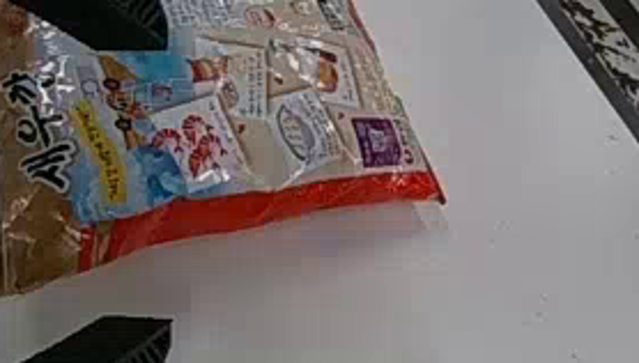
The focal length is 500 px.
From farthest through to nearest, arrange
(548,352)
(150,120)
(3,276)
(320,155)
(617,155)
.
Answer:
(617,155) > (548,352) > (320,155) > (150,120) > (3,276)

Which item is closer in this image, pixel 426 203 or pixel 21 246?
pixel 21 246

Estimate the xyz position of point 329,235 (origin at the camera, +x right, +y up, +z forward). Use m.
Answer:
(0.006, -0.029, 0.268)

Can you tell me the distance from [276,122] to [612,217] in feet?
0.924

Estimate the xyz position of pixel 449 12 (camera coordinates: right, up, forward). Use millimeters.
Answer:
(115, 150, 434)

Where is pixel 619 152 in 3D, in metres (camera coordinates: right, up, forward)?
(0.260, 0.025, 0.414)

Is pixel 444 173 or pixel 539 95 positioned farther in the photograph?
pixel 539 95

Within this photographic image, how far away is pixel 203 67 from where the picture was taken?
0.221 metres

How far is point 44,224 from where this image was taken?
7.02 inches

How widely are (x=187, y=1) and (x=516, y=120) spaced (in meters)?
0.263

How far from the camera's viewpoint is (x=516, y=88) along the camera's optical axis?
1.337 ft

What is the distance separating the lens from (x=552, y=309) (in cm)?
29.4

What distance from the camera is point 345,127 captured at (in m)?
0.244

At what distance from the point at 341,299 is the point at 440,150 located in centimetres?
13.6

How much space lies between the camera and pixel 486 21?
0.450 m

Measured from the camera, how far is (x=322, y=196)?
0.780 feet

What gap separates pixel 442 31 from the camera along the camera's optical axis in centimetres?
41.5

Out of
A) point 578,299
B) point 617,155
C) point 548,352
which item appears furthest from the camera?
point 617,155

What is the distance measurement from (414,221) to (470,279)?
4.6 centimetres

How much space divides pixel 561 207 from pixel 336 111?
0.664 ft

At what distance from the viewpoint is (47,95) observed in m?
0.192

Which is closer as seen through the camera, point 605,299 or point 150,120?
point 150,120

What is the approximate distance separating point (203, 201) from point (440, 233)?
0.152 metres
